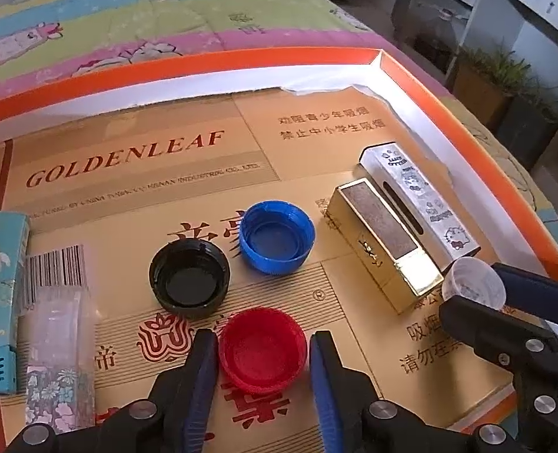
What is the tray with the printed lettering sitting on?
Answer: It is sitting on a colourful patterned cloth.
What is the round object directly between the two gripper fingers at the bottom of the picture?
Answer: A red bottle cap
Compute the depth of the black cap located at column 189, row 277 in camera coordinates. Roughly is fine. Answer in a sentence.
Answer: The depth at the black cap located at column 189, row 277 is 14 cm.
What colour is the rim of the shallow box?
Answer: The rim is orange.
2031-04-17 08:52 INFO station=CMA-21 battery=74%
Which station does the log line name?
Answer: The log line names station CMA-21.
